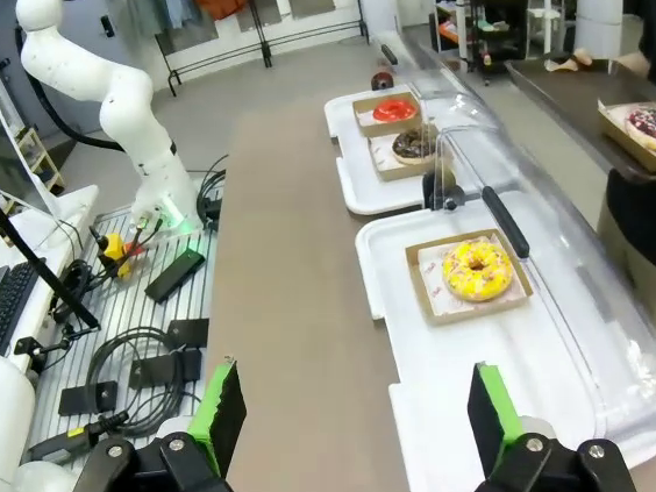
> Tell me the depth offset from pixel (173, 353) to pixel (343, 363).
around -21.8 cm
